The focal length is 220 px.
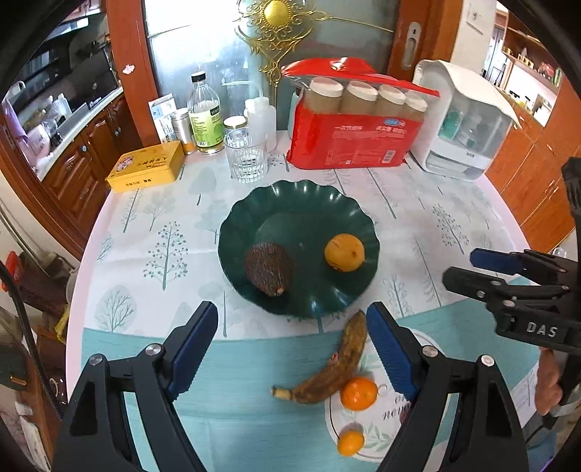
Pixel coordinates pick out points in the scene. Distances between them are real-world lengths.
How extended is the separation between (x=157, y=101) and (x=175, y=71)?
0.295 feet

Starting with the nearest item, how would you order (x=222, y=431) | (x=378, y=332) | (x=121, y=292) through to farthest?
1. (x=378, y=332)
2. (x=222, y=431)
3. (x=121, y=292)

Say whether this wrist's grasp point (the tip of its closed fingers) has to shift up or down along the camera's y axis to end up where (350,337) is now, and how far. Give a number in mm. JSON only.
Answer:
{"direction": "down", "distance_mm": 77}

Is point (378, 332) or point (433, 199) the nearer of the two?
point (378, 332)

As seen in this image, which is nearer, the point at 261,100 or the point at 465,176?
the point at 261,100

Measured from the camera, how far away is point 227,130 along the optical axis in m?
0.45

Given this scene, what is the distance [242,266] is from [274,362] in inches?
5.51

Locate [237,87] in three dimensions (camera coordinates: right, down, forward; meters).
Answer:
(-0.130, -0.398, 0.448)

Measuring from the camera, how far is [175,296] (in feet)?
0.97

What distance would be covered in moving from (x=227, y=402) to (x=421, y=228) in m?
0.44

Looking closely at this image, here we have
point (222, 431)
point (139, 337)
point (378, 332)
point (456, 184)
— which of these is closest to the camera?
point (378, 332)

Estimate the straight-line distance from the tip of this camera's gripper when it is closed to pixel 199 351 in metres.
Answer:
0.06

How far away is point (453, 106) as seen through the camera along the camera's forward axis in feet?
1.04

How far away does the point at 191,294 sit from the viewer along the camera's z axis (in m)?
0.30

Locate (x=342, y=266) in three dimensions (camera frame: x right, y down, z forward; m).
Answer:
(0.072, 0.028, 0.294)

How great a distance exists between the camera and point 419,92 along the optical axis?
12.13 inches

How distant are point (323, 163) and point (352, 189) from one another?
80mm

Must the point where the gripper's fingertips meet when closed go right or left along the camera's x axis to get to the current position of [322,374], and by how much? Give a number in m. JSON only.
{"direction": "right", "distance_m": 0.039}

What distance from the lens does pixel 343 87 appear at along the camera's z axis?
0.30m

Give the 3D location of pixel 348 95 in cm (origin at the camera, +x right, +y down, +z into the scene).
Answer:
(10.0, -25.4, 30.5)

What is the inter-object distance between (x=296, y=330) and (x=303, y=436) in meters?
0.15

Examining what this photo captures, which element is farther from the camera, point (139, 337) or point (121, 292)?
point (121, 292)

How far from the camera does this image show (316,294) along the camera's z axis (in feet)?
0.99

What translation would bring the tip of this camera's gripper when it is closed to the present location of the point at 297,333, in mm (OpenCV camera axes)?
(11, 80, 148)

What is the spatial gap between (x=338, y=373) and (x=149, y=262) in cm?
33.1

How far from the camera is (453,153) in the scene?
39.4 cm

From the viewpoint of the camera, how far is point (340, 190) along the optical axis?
0.42 m
